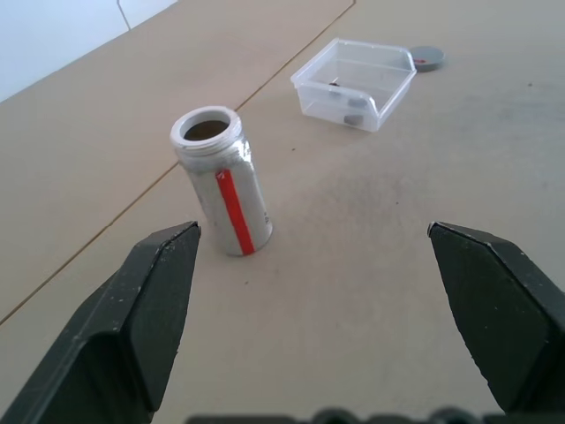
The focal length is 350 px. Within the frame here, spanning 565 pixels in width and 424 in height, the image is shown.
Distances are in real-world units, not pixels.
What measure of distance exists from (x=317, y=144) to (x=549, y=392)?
1.049 ft

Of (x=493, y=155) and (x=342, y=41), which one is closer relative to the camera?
(x=493, y=155)

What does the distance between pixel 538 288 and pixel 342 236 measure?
0.220 m

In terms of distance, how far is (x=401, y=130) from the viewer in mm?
360

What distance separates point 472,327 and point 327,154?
0.282 meters

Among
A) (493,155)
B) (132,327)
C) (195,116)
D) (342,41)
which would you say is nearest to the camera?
(132,327)

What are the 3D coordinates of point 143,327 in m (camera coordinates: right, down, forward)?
(-0.026, 0.021, 0.064)

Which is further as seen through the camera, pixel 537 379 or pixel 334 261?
pixel 334 261

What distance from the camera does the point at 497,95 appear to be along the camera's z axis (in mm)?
375

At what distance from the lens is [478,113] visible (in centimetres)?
36.0

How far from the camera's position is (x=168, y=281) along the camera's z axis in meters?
0.077

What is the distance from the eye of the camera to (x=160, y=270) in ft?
0.238

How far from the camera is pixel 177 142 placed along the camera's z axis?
0.692 ft

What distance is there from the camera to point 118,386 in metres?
0.063

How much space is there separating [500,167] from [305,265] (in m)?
0.198

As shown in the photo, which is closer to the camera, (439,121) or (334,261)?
(334,261)

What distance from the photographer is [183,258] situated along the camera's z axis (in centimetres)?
9.0

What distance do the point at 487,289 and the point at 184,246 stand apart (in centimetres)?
7.3

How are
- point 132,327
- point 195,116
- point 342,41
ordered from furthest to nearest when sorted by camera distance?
point 342,41
point 195,116
point 132,327

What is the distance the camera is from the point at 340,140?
1.186 ft

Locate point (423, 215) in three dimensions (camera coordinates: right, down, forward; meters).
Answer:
(0.114, 0.002, 0.285)

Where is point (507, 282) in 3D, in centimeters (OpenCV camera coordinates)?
(4.5, 1.4, 6.9)

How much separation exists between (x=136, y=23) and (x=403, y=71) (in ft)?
2.062
